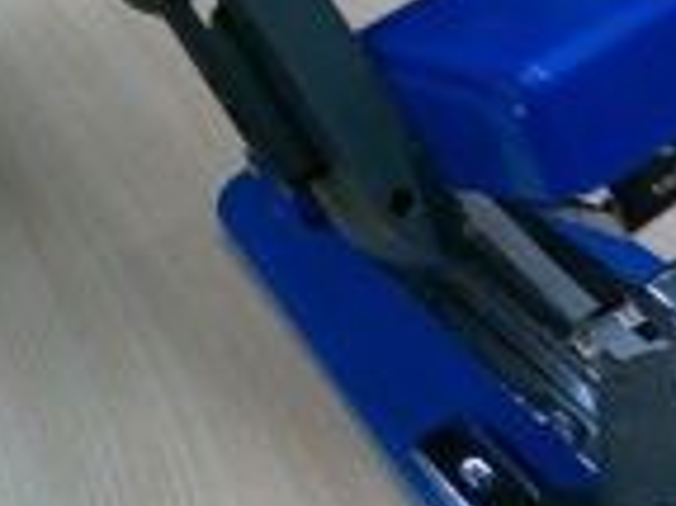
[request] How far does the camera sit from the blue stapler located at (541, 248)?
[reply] 149 mm
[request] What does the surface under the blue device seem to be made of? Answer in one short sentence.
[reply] It seems to be made of wood or a wood-effect laminate.
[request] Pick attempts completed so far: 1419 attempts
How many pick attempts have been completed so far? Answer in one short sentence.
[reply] 1419 pick attempts have been completed so far.
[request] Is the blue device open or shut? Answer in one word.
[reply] Open
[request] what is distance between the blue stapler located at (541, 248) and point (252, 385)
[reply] 64 mm
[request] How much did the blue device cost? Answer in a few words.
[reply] Can't tell from the photo.
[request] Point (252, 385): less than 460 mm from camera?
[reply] Yep
